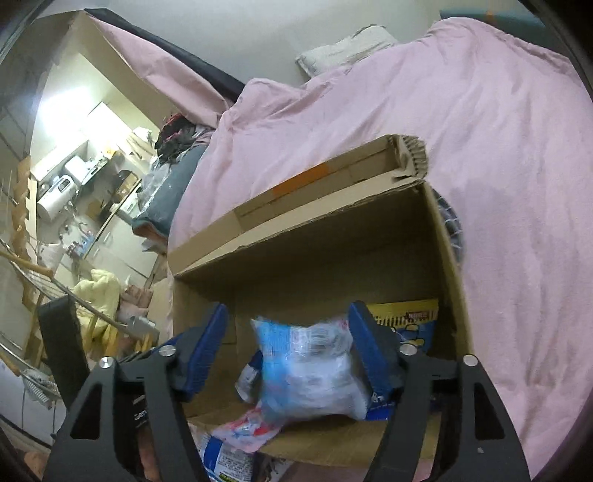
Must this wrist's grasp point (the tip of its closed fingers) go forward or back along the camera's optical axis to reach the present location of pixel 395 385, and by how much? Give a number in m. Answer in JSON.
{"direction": "back", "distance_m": 0.069}

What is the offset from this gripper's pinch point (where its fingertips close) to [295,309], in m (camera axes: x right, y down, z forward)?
(0.009, 0.039, 0.137)

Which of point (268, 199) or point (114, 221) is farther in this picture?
point (114, 221)

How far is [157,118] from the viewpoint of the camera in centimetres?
128.6

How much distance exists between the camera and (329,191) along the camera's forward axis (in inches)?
12.78

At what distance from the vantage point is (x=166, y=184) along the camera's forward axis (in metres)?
0.586

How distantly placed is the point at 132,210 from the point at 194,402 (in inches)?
111.03

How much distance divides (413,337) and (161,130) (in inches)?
48.45

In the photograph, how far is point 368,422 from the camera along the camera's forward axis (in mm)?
157

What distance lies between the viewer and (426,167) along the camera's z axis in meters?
0.123

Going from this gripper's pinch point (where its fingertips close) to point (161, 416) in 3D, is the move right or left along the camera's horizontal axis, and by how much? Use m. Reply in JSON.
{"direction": "left", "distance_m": 0.036}

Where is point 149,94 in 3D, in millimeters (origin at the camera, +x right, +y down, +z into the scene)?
(-935, -1037, 1088)

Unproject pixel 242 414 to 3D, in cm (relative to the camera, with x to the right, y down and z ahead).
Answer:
(-5.3, 19.8, 21.4)

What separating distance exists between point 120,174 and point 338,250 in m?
3.240

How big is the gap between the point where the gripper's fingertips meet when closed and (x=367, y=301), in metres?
0.125

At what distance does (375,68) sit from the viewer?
22.85 inches

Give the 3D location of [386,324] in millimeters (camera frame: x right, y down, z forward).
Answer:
(91, 71, 187)

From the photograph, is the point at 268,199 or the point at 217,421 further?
the point at 268,199

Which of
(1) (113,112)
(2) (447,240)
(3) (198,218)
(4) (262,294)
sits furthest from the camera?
(1) (113,112)

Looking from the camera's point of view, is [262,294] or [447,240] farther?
[262,294]

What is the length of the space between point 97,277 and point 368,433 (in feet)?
8.083

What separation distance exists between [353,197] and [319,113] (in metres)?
0.685

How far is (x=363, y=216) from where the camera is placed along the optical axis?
16.2 cm

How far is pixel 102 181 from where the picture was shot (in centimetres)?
228.8

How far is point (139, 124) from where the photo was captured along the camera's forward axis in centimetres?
233.0

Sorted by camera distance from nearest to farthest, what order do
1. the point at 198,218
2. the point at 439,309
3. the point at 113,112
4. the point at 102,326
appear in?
1. the point at 439,309
2. the point at 198,218
3. the point at 102,326
4. the point at 113,112

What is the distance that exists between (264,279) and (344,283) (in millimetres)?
103
